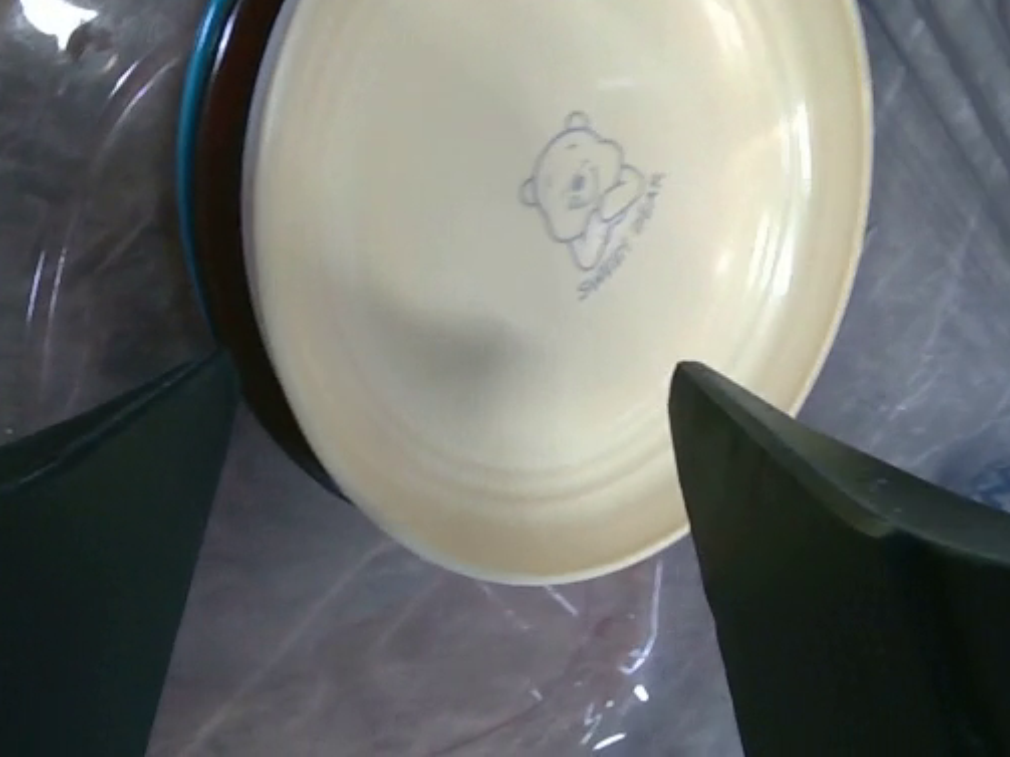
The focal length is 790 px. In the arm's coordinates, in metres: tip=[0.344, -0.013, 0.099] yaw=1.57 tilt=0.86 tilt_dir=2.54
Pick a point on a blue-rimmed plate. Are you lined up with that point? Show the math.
Blue-rimmed plate: at (195, 93)
Spot straight below the gripper: (361, 325)
Offset right in the image ≈ -0.030 m
Offset up in the image ≈ 0.052 m
Image right, in the arm's axes = (cos(yaw), sin(yaw)) = (cos(1.57), sin(1.57)) = (0.001, 1.000)
Image up, in the arm's axes = (-sin(yaw), cos(yaw)) = (-1.000, 0.001)
Move = offset right × image right + offset up × image up = -0.030 × (0.001, 1.000) + 0.052 × (-1.000, 0.001) = (-0.052, -0.030) m
New position = tip + move = (0.344, -0.013) + (-0.052, -0.030) = (0.292, -0.043) m
Length of the move = √((-0.052)² + (-0.030)²) = 0.060 m
Lined up (within 0.02 m)? 0.060 ≥ 0.02, so no
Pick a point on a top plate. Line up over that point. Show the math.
Top plate: at (555, 175)
Spot straight below the gripper: (361, 325)
Offset right in the image ≈ 0.059 m
Offset up in the image ≈ 0.033 m
Image right, in the arm's axes = (cos(yaw), sin(yaw)) = (cos(1.57), sin(1.57)) = (0.001, 1.000)
Image up, in the arm's axes = (-sin(yaw), cos(yaw)) = (-1.000, 0.001)
Move = offset right × image right + offset up × image up = 0.059 × (0.001, 1.000) + 0.033 × (-1.000, 0.001) = (-0.033, 0.059) m
New position = tip + move = (0.344, -0.013) + (-0.033, 0.059) = (0.311, 0.046) m
Length of the move = √((-0.033)² + 0.059²) = 0.068 m
Lined up before the move (within 0.02 m)? 0.068 ≥ 0.02, so no
